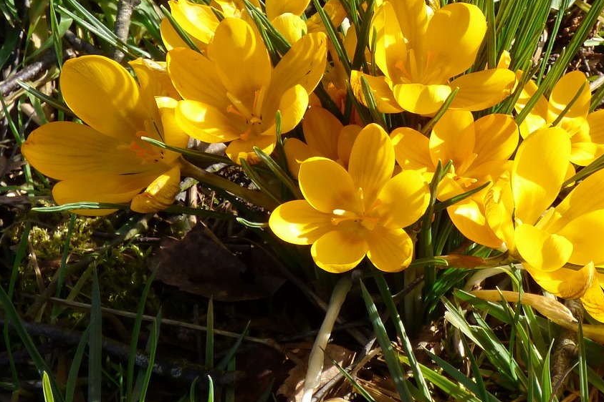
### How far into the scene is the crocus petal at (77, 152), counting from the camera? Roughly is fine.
I'd estimate 38 cm.

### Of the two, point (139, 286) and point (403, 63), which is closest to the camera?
Point (403, 63) sits closer.

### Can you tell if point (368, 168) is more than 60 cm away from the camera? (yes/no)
no

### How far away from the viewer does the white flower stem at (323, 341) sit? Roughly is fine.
38 cm.

